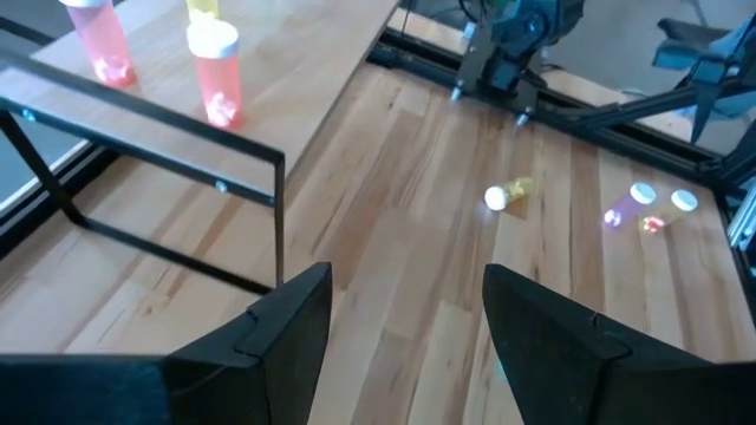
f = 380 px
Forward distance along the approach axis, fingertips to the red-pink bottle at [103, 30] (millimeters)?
Roughly 158 millimeters.
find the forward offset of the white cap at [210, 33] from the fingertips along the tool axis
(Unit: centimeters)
The white cap at [210, 33] is 13.3 centimeters ahead.
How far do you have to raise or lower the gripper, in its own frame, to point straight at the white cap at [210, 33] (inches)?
Shift 3.1 inches up.
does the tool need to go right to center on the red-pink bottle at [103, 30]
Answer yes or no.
no
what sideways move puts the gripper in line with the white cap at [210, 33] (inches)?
For the white cap at [210, 33]: 4.1 inches left.
